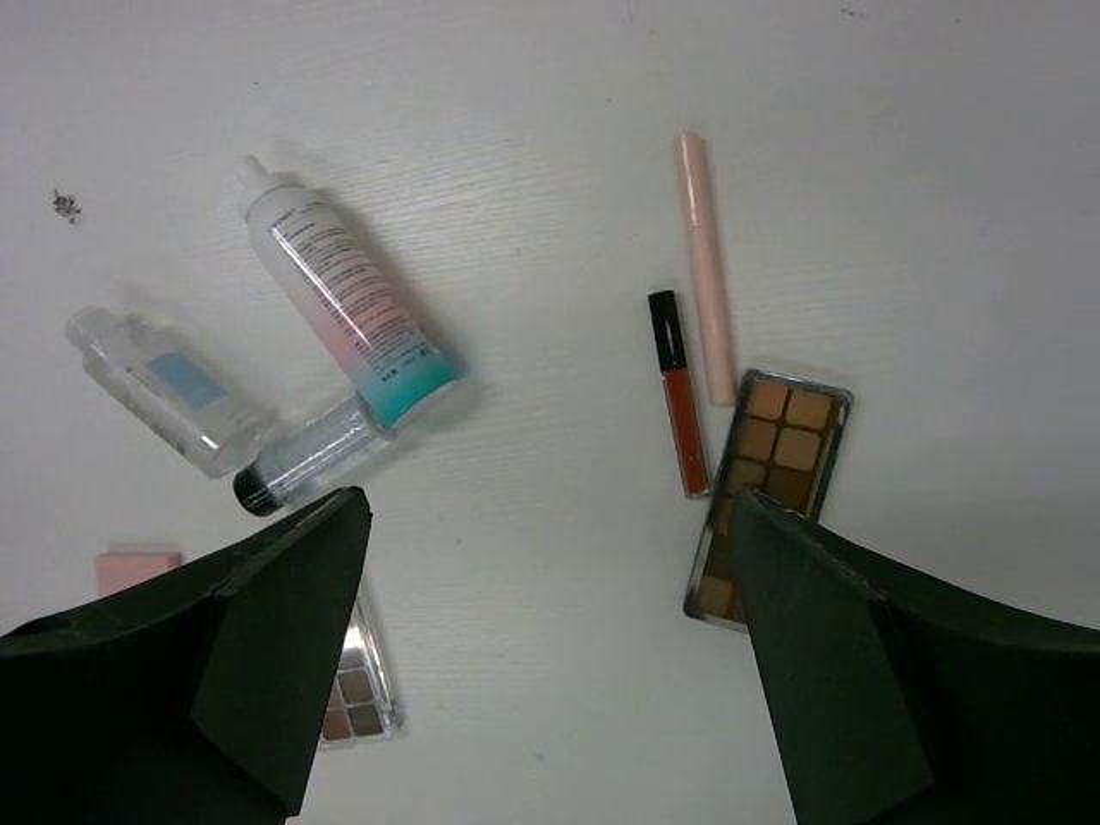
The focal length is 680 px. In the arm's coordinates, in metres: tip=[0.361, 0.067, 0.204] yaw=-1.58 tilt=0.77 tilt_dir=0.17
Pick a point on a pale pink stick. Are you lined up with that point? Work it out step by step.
Pale pink stick: at (700, 227)
Where the gripper would land if it went straight down: (620, 412)
Gap right in the picture ≈ 0.038 m
Gap up in the picture ≈ 0.089 m
Picture right, in the arm's axes = (cos(yaw), sin(yaw)) = (cos(-1.58), sin(-1.58)) = (-0.009, -1.000)
Picture up, in the arm's axes = (-sin(yaw), cos(yaw)) = (1.000, -0.009)
Move = gap right × picture right + gap up × picture up = 0.038 × (-0.009, -1.000) + 0.089 × (1.000, -0.009) = (0.089, -0.039) m
Goal = tip + move = (0.361, 0.067) + (0.089, -0.039) = (0.450, 0.028) m
Length of the move = √(0.089² + (-0.039)²) = 0.097 m
Lined up (within 0.02 m)? 0.097 ≥ 0.02, so no
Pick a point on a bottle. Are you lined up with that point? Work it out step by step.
Bottle: at (134, 360)
Where the gripper would land if it went straight down: (620, 412)
Gap right in the picture ≈ -0.252 m
Gap up in the picture ≈ 0.029 m
Picture right, in the arm's axes = (cos(yaw), sin(yaw)) = (cos(-1.58), sin(-1.58)) = (-0.009, -1.000)
Picture up, in the arm's axes = (-sin(yaw), cos(yaw)) = (1.000, -0.009)
Move = gap right × picture right + gap up × picture up = -0.252 × (-0.009, -1.000) + 0.029 × (1.000, -0.009) = (0.031, 0.252) m
Goal = tip + move = (0.361, 0.067) + (0.031, 0.252) = (0.392, 0.319) m
Length of the move = √(0.031² + 0.252²) = 0.254 m
Lined up (within 0.02 m)? 0.254 ≥ 0.02, so no
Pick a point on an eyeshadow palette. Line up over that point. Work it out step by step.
Eyeshadow palette: at (788, 420)
Where the gripper would land if it went straight down: (620, 412)
Gap right in the picture ≈ 0.080 m
Gap up in the picture ≈ -0.002 m
Picture right, in the arm's axes = (cos(yaw), sin(yaw)) = (cos(-1.58), sin(-1.58)) = (-0.009, -1.000)
Picture up, in the arm's axes = (-sin(yaw), cos(yaw)) = (1.000, -0.009)
Move = gap right × picture right + gap up × picture up = 0.080 × (-0.009, -1.000) + (-0.002) × (1.000, -0.009) = (-0.003, -0.080) m
Goal = tip + move = (0.361, 0.067) + (-0.003, -0.080) = (0.358, -0.013) m
Length of the move = √((-0.003)² + (-0.080)²) = 0.080 m
Lined up to begin with (within 0.02 m)? 0.080 ≥ 0.02, so no
